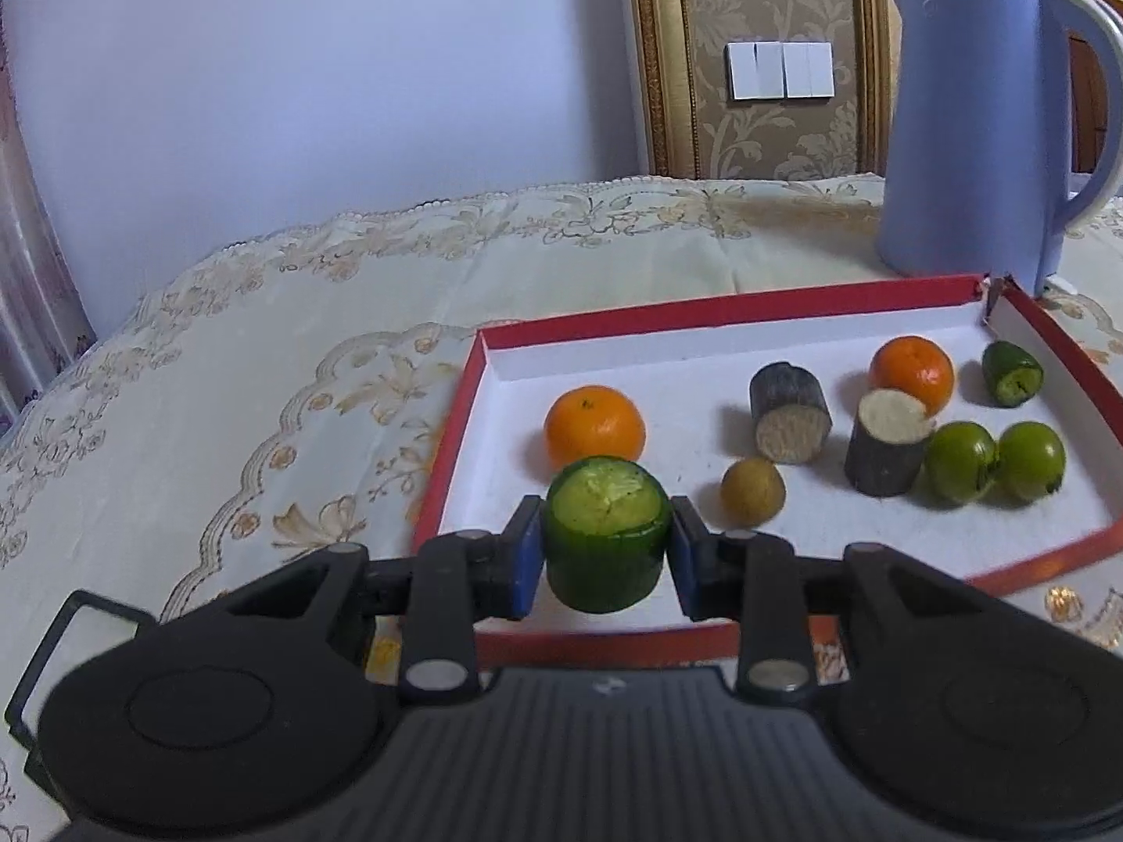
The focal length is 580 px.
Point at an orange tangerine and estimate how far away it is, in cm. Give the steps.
Position in the image: (595, 424)
Endpoints: (543, 431), (643, 419)
Apparent size = sqrt((643 - 543)^2 + (431 - 419)^2) = 101 px
Physical size ≈ 4.3 cm
Distance from the camera = focal length * physical size / apparent size = 580 * 4.3 / 101 = 24.7 cm
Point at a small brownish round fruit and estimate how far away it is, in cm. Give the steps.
Position in the image: (753, 492)
Endpoints: (720, 500), (784, 484)
Apparent size = sqrt((784 - 720)^2 + (500 - 484)^2) = 66 px
Physical size ≈ 2.6 cm
Distance from the camera = focal length * physical size / apparent size = 580 * 2.6 / 66 = 22.8 cm
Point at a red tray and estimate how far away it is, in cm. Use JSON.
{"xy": [1096, 374], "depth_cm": 22.0}
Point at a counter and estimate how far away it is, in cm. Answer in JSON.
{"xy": [313, 311], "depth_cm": 45.6}
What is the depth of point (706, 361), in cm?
32.1
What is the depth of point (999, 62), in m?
0.269
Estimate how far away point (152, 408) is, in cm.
36.0
